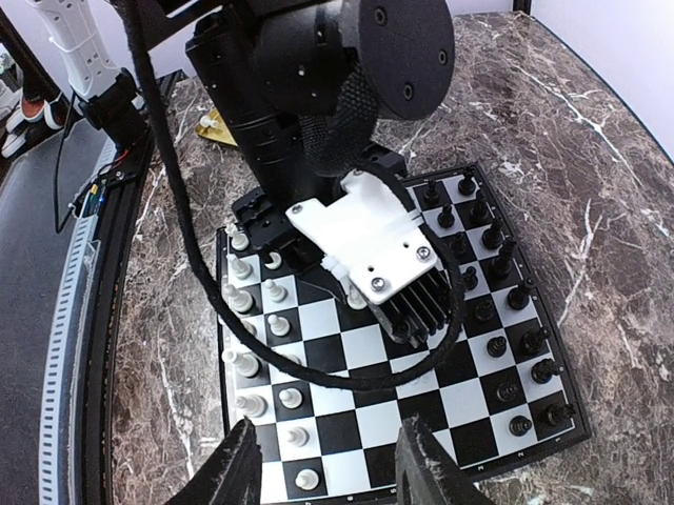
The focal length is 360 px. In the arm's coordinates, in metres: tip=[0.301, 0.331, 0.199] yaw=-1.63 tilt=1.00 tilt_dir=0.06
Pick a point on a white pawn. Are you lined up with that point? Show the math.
White pawn: at (277, 291)
Where the gripper would land, going straight down: (370, 444)
Error right in the image ≈ -0.075 m
Error up in the image ≈ 0.126 m
Image right, in the arm's axes = (cos(yaw), sin(yaw)) = (cos(-1.63), sin(-1.63)) = (-0.059, -0.998)
Image up, in the arm's axes = (-sin(yaw), cos(yaw)) = (0.998, -0.059)
Move = error right * image right + error up * image up = -0.075 * (-0.059, -0.998) + 0.126 * (0.998, -0.059) = (0.130, 0.067) m
Target = tip + move = (0.301, 0.331) + (0.130, 0.067) = (0.431, 0.398) m
Length of the move = sqrt(0.130^2 + 0.067^2) = 0.146 m
Lined up (within 0.02 m)? 0.146 >= 0.02, so no
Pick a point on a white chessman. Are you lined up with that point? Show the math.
White chessman: at (246, 365)
Where the gripper would land, going straight down: (370, 444)
Error right in the image ≈ -0.097 m
Error up in the image ≈ 0.062 m
Image right, in the arm's axes = (cos(yaw), sin(yaw)) = (cos(-1.63), sin(-1.63)) = (-0.059, -0.998)
Image up, in the arm's axes = (-sin(yaw), cos(yaw)) = (0.998, -0.059)
Move = error right * image right + error up * image up = -0.097 * (-0.059, -0.998) + 0.062 * (0.998, -0.059) = (0.068, 0.093) m
Target = tip + move = (0.301, 0.331) + (0.068, 0.093) = (0.369, 0.424) m
Length of the move = sqrt(0.068^2 + 0.093^2) = 0.115 m
Lined up (within 0.02 m)? 0.115 >= 0.02, so no
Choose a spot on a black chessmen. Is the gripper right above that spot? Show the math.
Black chessmen: at (520, 294)
Where the gripper would land, going straight down: (370, 444)
Error right in the image ≈ 0.126 m
Error up in the image ≈ 0.102 m
Image right, in the arm's axes = (cos(yaw), sin(yaw)) = (cos(-1.63), sin(-1.63)) = (-0.059, -0.998)
Image up, in the arm's axes = (-sin(yaw), cos(yaw)) = (0.998, -0.059)
Move = error right * image right + error up * image up = 0.126 * (-0.059, -0.998) + 0.102 * (0.998, -0.059) = (0.094, -0.132) m
Target = tip + move = (0.301, 0.331) + (0.094, -0.132) = (0.395, 0.199) m
Length of the move = sqrt(0.094^2 + (-0.132)^2) = 0.162 m
Lined up (within 0.02 m)? 0.162 >= 0.02, so no
